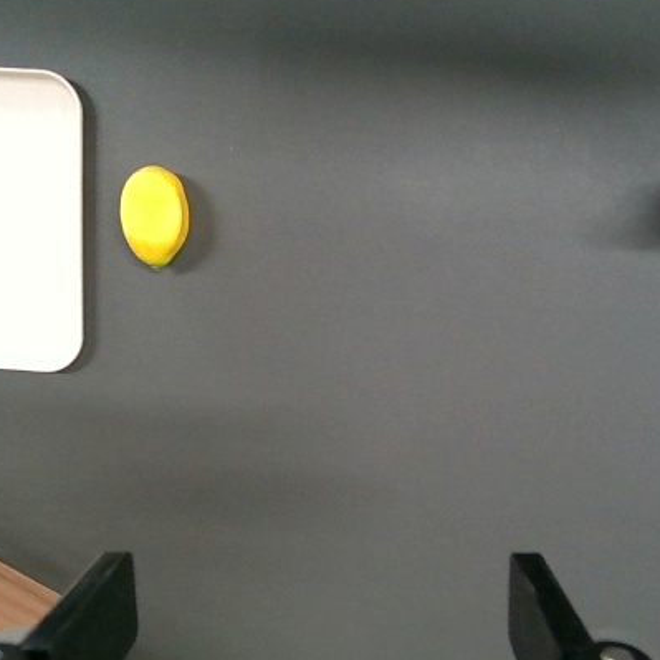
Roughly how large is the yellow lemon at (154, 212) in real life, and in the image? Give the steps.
Physical size ≈ 8.8 cm
Edge pixels: (154, 166), (154, 268)
Size in the image = 268 - 166 = 102 px
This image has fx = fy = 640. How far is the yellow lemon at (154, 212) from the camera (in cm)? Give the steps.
Depth = focal length · physical size / size in the image = 640 · 8.8 / 102 = 55.2 cm
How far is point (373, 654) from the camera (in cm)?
64.0
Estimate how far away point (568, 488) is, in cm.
61.2
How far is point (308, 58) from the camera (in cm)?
55.9
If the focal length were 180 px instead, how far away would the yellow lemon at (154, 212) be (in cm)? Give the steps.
Depth = focal length · physical size / size in the image = 180 · 8.8 / 102 = 15.5 cm
